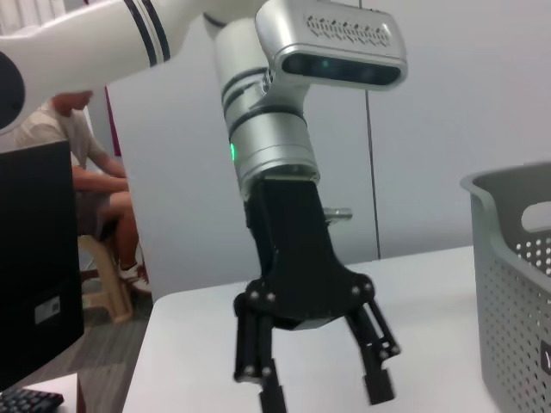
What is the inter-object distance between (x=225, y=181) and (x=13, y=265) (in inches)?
13.05

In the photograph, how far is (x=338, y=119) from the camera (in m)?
0.790

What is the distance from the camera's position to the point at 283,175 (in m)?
0.350

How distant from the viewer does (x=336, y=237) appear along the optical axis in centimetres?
84.6

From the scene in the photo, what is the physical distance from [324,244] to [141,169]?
562mm

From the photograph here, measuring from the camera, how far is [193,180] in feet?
2.704

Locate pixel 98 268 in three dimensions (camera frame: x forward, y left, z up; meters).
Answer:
(2.260, 0.785, -0.253)

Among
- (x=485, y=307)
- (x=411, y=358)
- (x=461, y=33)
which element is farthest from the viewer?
(x=461, y=33)

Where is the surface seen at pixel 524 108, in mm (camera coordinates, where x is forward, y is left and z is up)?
(796, -368, 152)

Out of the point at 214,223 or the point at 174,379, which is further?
the point at 214,223

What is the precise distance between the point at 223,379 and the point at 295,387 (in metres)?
0.081

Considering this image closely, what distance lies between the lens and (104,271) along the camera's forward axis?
7.418 feet

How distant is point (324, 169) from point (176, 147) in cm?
23.3

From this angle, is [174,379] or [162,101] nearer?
[174,379]

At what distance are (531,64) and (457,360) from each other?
48.5 cm

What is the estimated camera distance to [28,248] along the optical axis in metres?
0.785

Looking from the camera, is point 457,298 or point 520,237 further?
point 457,298

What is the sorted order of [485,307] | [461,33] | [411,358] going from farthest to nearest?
[461,33], [411,358], [485,307]

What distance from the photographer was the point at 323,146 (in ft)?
2.632

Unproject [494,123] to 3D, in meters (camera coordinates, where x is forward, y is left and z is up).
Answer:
(0.800, -0.325, 0.131)

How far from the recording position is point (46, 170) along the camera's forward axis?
78.3 centimetres

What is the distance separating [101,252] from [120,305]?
0.263 m

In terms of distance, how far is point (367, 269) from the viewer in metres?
0.772
